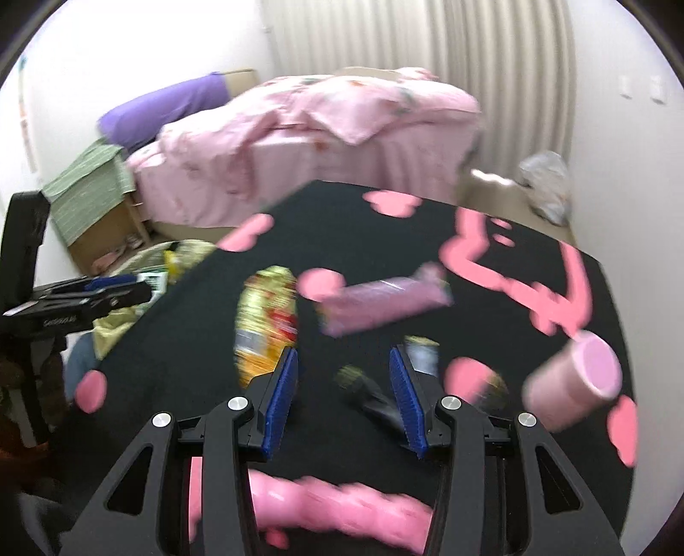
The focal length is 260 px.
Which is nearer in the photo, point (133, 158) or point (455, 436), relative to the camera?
point (455, 436)

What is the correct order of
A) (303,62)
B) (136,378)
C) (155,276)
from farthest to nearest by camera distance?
(303,62) > (155,276) > (136,378)

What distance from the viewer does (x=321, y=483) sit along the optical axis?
0.12 metres

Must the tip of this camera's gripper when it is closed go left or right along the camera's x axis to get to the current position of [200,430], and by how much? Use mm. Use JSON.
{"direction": "left", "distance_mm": 46}

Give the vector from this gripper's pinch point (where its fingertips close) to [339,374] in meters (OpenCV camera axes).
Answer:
(-0.003, 0.028, 0.060)

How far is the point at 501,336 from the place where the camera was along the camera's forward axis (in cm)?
20.3

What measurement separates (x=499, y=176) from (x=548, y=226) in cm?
74.9

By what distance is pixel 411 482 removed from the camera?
0.422ft

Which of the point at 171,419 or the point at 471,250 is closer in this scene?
the point at 171,419

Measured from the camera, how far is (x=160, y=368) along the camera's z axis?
189mm

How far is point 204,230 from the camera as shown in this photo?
40.15 inches

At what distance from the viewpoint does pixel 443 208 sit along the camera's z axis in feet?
1.17

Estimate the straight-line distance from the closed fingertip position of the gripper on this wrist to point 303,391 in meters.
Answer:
0.07

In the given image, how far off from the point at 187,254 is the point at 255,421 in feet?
1.21

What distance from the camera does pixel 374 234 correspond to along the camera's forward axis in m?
0.32

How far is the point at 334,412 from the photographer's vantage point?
0.17 m

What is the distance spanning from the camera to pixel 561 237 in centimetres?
112.2

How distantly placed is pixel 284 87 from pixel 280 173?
28.3cm

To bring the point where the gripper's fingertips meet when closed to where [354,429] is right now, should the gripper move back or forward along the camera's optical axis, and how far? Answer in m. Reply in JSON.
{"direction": "forward", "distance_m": 0.029}

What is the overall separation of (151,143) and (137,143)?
0.24 metres

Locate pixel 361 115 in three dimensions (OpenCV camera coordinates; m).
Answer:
(0.032, -0.292, 0.381)

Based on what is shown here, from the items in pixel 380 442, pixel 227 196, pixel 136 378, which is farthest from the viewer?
pixel 227 196

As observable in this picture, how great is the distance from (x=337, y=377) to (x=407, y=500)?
103mm

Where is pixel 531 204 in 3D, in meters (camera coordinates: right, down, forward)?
(1.223, -0.537, 1.329)

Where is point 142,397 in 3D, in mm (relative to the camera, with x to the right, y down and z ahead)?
(-176, 96, 167)

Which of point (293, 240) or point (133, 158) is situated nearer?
point (293, 240)

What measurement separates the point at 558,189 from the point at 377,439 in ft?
5.78
